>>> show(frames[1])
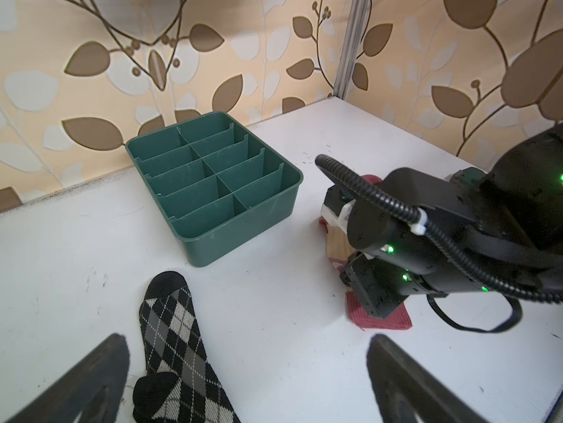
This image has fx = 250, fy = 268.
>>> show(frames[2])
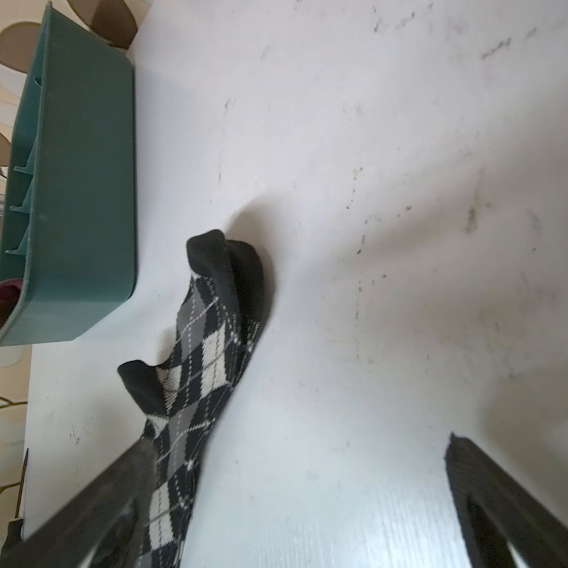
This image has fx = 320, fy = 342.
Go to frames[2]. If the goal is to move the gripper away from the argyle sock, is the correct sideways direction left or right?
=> Right
